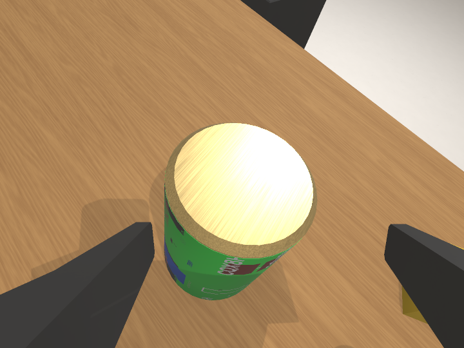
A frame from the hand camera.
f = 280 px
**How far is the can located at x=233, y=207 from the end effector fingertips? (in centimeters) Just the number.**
2.0

